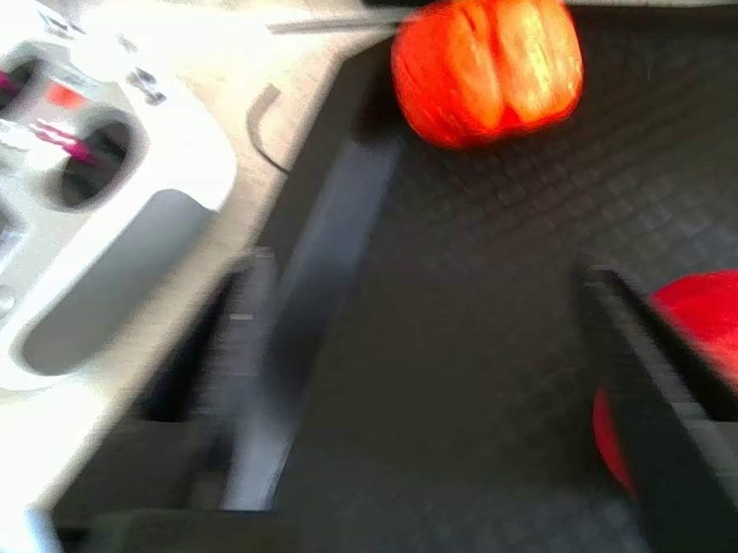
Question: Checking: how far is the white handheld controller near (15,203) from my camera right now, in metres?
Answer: 0.262m.

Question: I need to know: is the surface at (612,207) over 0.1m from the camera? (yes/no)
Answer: Yes.

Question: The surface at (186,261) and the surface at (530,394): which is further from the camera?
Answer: The surface at (186,261).

